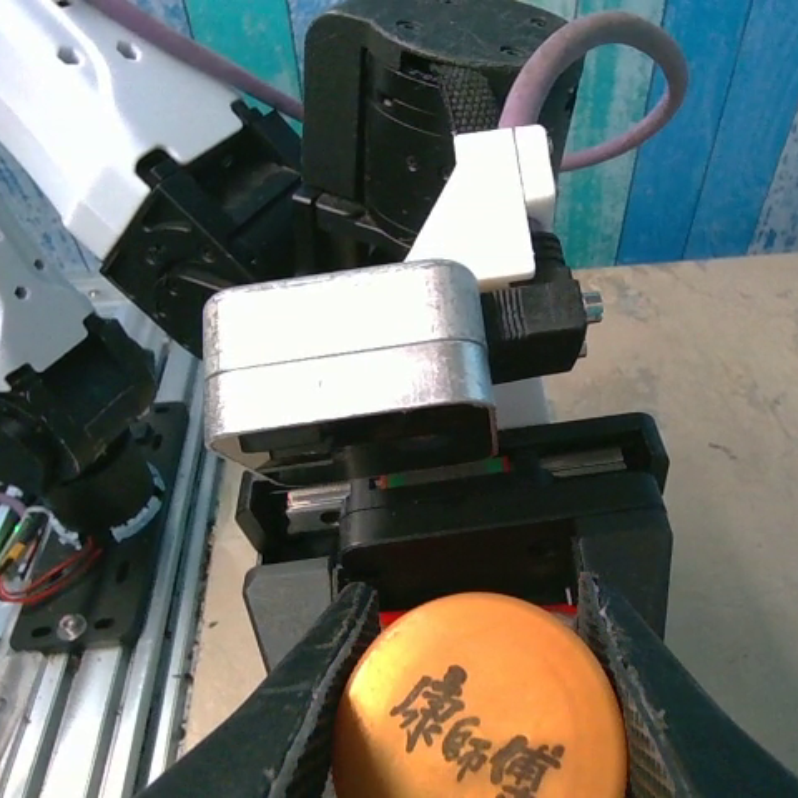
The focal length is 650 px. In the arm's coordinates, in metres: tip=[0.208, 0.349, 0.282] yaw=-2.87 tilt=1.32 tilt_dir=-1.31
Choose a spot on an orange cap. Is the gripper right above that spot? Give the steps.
Orange cap: at (479, 732)
Going straight down, the gripper lands: below the picture
Offset right in the picture ≈ 0.000 m
Offset up in the picture ≈ -0.024 m, after correcting for the viewing angle (in raw pixels, the point is above the landing spot)
Picture right, in the arm's axes = (cos(yaw), sin(yaw)) = (cos(-2.87), sin(-2.87)) = (-0.963, -0.268)
Picture up, in the arm's axes = (-sin(yaw), cos(yaw)) = (0.268, -0.963)
Move = offset right × picture right + offset up × picture up = 0.000 × (-0.963, -0.268) + (-0.024) × (0.268, -0.963) = (-0.006, 0.023) m
Goal = tip + move = (0.208, 0.349) + (-0.006, 0.023) = (0.202, 0.372) m
Length of the move = √((-0.006)² + 0.023²) = 0.024 m
Lined up (within 0.02 m)? 0.024 ≥ 0.02, so no
